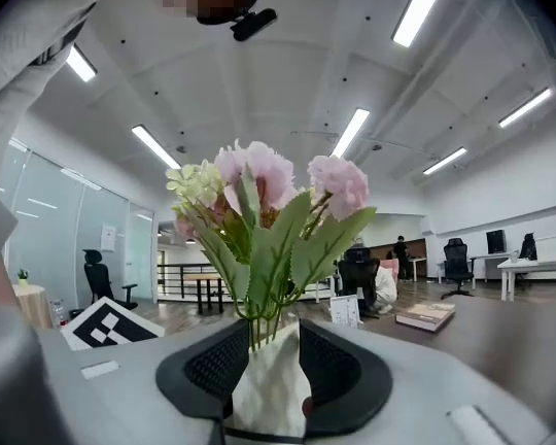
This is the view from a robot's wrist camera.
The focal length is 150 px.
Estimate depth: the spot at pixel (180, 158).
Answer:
approx. 347 cm
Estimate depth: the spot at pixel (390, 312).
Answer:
approx. 195 cm
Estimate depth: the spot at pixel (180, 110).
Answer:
approx. 231 cm
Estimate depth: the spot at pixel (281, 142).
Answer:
approx. 342 cm
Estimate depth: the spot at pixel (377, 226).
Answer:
approx. 523 cm
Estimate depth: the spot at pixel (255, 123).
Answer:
approx. 288 cm
